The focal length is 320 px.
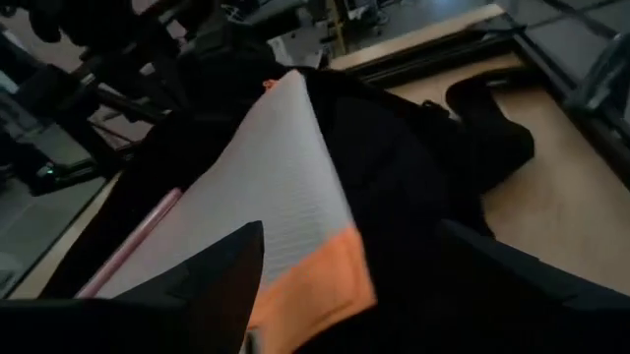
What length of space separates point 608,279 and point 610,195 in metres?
0.07

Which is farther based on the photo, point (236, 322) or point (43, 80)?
point (43, 80)

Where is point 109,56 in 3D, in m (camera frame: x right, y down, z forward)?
(-0.185, -0.109, 0.283)

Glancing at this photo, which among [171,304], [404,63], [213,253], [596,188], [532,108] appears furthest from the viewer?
[404,63]

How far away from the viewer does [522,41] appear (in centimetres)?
37.7

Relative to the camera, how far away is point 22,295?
1.458 feet

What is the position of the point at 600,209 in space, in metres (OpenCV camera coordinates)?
(0.198, 0.022, 0.221)

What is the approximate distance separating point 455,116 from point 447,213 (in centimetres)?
17.2

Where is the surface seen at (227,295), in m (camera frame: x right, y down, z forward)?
(-0.020, 0.027, 0.073)

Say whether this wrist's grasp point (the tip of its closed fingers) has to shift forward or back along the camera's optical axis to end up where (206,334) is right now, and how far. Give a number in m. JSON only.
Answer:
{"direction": "back", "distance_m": 0.046}

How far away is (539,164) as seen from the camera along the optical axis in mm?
268

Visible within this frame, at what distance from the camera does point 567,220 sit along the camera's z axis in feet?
0.74

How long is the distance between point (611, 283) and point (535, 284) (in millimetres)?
186

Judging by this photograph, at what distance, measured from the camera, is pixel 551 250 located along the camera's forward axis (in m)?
0.21

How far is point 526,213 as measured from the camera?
241mm

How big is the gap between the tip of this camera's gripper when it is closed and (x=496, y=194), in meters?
0.21

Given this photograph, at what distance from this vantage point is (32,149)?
71.0 centimetres

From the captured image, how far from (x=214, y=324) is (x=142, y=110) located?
0.58 m

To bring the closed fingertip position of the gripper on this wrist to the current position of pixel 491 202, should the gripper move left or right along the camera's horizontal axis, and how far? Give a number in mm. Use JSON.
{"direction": "right", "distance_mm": 133}

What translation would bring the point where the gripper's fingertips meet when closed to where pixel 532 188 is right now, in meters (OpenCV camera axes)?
(0.163, -0.010, 0.145)

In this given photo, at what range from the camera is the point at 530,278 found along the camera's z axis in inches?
2.55

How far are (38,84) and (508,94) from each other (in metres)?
0.45

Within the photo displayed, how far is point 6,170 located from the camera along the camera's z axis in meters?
0.69

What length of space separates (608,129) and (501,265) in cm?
26.5

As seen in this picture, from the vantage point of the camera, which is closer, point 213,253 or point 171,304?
point 171,304

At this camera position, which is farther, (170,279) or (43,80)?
(43,80)

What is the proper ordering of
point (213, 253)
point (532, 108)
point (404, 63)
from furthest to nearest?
1. point (404, 63)
2. point (532, 108)
3. point (213, 253)
